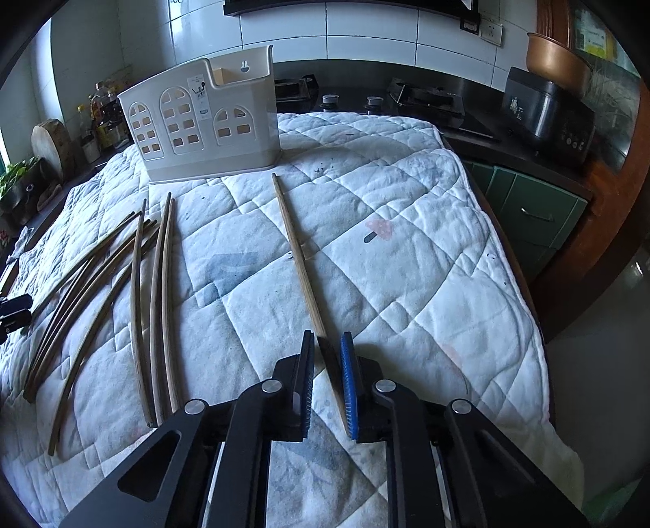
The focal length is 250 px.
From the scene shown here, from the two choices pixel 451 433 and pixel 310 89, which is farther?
pixel 310 89

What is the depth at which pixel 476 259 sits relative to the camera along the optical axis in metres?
0.167

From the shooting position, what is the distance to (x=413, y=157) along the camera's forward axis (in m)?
0.270

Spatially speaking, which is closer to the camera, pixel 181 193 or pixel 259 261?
pixel 259 261

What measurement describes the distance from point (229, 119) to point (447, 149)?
30.7 cm

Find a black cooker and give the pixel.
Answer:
[544,117]

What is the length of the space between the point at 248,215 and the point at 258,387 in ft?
0.538

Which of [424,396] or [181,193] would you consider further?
[181,193]

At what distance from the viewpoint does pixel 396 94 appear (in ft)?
1.826

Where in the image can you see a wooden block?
[53, 146]

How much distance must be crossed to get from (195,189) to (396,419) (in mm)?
282

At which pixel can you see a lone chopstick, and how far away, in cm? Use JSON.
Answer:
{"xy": [296, 252], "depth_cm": 17.3}

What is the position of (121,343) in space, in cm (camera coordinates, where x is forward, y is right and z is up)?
(13.0, -14.3, -4.7)

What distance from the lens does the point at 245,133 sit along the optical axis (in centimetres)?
22.2

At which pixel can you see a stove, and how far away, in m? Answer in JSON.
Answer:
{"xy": [426, 101], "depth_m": 0.526}

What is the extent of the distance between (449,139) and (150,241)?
53.5 cm

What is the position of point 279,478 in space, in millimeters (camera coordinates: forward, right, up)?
(88, -21, -94)

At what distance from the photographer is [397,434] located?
0.187ft

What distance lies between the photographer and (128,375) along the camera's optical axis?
0.380ft

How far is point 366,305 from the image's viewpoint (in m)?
0.148

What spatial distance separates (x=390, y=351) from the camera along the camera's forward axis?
128mm
